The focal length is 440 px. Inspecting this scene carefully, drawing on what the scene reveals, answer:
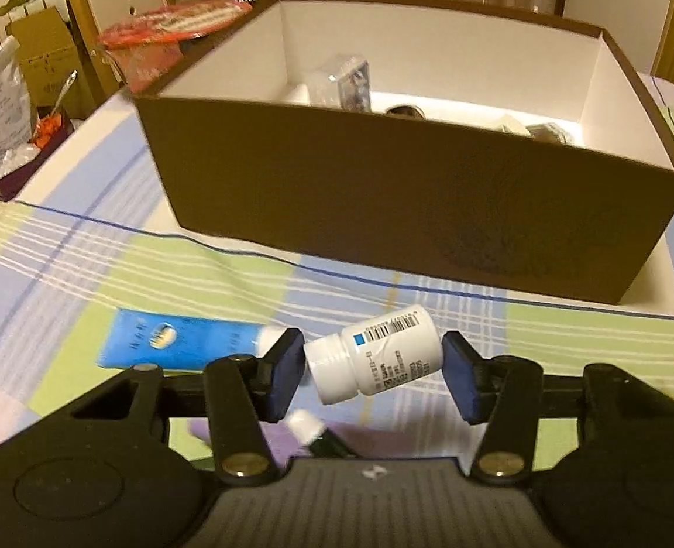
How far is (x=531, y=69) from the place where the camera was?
0.366 m

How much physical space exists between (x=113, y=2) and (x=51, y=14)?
17.7cm

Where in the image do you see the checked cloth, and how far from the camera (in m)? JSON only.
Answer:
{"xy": [62, 269], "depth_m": 0.308}

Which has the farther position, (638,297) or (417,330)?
(638,297)

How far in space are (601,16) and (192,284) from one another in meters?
1.015

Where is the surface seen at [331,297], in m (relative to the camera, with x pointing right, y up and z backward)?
(-0.004, -0.015, -0.280)

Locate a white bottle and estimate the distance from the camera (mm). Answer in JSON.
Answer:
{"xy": [374, 355], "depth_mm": 146}

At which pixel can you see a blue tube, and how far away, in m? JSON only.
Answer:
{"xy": [172, 340], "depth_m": 0.249}

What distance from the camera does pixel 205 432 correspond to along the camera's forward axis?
0.202 m

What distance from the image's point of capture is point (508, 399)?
82 mm

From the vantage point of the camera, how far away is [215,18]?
40.7 cm

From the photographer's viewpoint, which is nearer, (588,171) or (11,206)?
(588,171)

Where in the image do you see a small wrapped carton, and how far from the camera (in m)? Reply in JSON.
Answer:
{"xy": [345, 79], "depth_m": 0.311}

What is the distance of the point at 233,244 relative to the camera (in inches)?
12.39

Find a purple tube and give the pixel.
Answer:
(267,435)

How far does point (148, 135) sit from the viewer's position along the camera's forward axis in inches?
10.29

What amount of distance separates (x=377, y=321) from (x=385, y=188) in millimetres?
106

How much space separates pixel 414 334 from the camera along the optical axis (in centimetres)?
14.8

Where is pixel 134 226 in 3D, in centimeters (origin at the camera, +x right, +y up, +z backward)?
(-17.0, 3.7, -33.6)

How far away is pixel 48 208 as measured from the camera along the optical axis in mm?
361

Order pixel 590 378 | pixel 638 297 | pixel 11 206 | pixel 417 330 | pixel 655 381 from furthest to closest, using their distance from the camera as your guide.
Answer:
pixel 11 206 → pixel 638 297 → pixel 655 381 → pixel 417 330 → pixel 590 378

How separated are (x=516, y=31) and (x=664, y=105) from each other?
28.0 centimetres
